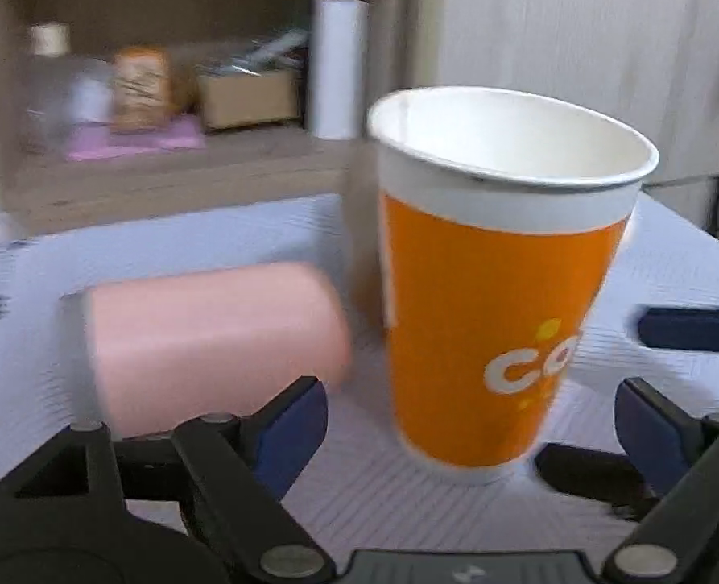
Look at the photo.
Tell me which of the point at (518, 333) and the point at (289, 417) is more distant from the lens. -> point at (518, 333)
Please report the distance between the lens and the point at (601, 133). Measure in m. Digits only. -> 0.189
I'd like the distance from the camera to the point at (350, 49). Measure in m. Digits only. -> 0.708
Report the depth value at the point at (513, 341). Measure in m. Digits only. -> 0.179
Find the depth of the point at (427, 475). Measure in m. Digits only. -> 0.232
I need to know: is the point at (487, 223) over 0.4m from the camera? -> no
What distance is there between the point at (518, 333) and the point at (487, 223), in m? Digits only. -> 0.040
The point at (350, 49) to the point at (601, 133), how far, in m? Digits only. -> 0.582
